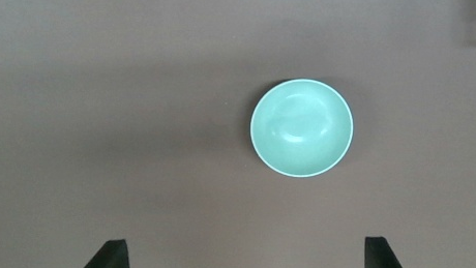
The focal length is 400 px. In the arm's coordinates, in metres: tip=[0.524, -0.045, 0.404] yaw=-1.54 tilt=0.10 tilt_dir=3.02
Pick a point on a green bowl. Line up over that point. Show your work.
Green bowl: pixel (302, 123)
Spot straight below the gripper: (267, 80)
Offset right in the picture ≈ 0.048 m
Offset up in the picture ≈ -0.060 m
Picture right, in the arm's axes = (cos(yaw), sin(yaw)) = (cos(-1.54), sin(-1.54)) = (0.031, -1.000)
Picture up, in the arm's axes = (-sin(yaw), cos(yaw)) = (1.000, 0.031)
Move = offset right × picture right + offset up × picture up = 0.048 × (0.031, -1.000) + (-0.060) × (1.000, 0.031) = (-0.059, -0.050) m
Target = tip + move = (0.524, -0.045) + (-0.059, -0.050) = (0.465, -0.095) m
Distance to move = √((-0.059)² + (-0.050)²) = 0.077 m
Lined up before moving (within 0.02 m)? 0.077 ≥ 0.02, so no
